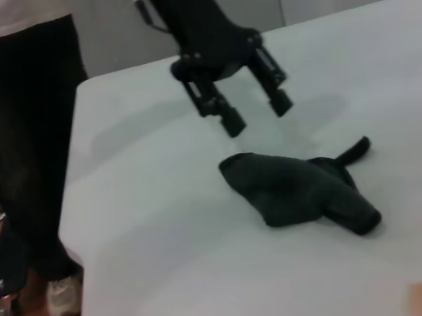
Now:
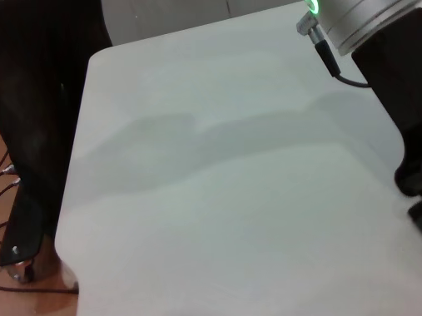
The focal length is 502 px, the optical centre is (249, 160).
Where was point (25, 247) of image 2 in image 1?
[10, 280]
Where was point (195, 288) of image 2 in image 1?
[181, 260]
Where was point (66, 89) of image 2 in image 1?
[47, 125]
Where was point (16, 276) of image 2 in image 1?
[2, 311]
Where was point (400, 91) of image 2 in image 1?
moved
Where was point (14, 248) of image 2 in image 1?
[0, 282]
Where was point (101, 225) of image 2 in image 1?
[97, 219]
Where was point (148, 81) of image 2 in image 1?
[131, 102]
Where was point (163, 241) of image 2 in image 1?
[152, 227]
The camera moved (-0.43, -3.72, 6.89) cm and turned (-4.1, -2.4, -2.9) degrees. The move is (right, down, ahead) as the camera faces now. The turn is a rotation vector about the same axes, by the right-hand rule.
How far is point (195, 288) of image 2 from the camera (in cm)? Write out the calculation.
In image 1: (181, 260)
Lens distortion: small
Corrected for the turn = (181, 260) rotated by (4.1, 2.4, 2.9) degrees = (199, 220)
Disparity in y = 220 - 288 = -68 px
Pixels from centre = 220 - 160 = 60 px
Depth = (focal length · move down - pixels from centre · move ahead) / disparity = (502 · (-3.72) - 60 · 6.89) / (-68) = (-1867.44 - 413.4) / (-68) = -2280.84 / (-68) = 33.5 cm
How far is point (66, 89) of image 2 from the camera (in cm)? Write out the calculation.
In image 1: (47, 125)
Lens distortion: small
Corrected for the turn = (47, 125) rotated by (4.1, 2.4, 2.9) degrees = (72, 80)
Disparity in y = 80 - 89 = -9 px, too small to triangulate
Depth by eye ≈ 140.1 cm
